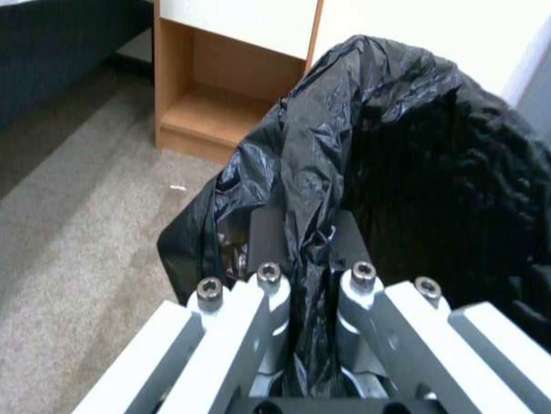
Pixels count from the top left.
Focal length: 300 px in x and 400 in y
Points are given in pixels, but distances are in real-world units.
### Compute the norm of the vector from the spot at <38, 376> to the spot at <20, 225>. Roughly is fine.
About 276 mm

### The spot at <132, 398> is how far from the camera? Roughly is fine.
About 60 mm

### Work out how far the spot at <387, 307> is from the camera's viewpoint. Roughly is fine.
About 80 mm

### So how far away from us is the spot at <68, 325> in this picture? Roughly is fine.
About 477 mm

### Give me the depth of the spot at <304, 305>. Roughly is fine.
About 95 mm

